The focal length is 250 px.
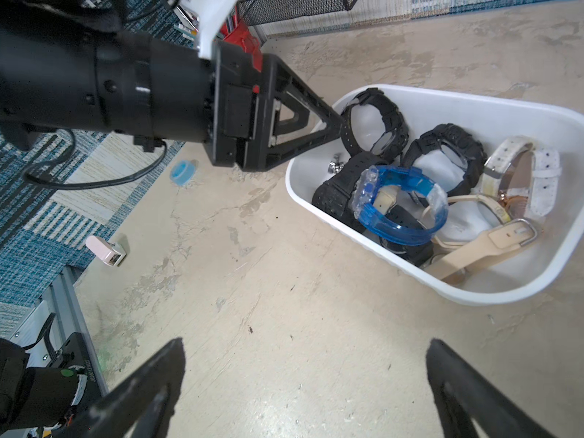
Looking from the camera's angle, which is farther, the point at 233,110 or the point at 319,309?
the point at 319,309

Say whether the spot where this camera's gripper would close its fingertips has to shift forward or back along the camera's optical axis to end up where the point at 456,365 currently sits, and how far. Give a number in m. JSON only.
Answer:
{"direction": "back", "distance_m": 0.019}

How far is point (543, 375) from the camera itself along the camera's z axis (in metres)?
0.166

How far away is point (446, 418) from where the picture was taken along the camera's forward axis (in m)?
0.081

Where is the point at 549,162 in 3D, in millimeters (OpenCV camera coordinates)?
(180, -37, 161)

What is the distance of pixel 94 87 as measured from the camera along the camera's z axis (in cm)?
13.9

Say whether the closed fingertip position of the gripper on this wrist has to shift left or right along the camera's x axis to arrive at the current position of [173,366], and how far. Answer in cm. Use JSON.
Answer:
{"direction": "left", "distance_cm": 4.8}

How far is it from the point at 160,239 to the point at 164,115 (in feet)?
1.195

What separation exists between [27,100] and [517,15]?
531 millimetres

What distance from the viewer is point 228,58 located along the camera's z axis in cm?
14.8

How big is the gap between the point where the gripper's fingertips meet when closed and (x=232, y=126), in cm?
13.1

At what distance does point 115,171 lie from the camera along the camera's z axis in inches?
23.84

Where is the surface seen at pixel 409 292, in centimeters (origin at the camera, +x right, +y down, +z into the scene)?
(11.4, 6.6, 23.2)

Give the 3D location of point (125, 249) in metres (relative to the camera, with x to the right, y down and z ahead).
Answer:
(-0.330, 0.056, 0.511)

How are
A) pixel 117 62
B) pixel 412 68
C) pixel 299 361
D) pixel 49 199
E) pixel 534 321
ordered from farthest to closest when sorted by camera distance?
pixel 49 199 → pixel 412 68 → pixel 299 361 → pixel 534 321 → pixel 117 62

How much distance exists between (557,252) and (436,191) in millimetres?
87

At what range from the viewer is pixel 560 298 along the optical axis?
0.586 ft

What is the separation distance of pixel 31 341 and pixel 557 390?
2.537 feet

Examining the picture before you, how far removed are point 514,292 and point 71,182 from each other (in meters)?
0.744

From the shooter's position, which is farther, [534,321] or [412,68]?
[412,68]

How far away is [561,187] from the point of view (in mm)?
191

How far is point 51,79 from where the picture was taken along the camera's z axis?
0.431 ft

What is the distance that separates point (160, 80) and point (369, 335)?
250 millimetres

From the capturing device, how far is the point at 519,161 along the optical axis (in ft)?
0.627

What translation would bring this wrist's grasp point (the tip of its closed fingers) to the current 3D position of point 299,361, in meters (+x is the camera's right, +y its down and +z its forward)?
(0.002, 0.085, 0.156)

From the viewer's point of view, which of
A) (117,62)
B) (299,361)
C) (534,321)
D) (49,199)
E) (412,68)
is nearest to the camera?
(117,62)

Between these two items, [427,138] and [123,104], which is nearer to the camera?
[123,104]
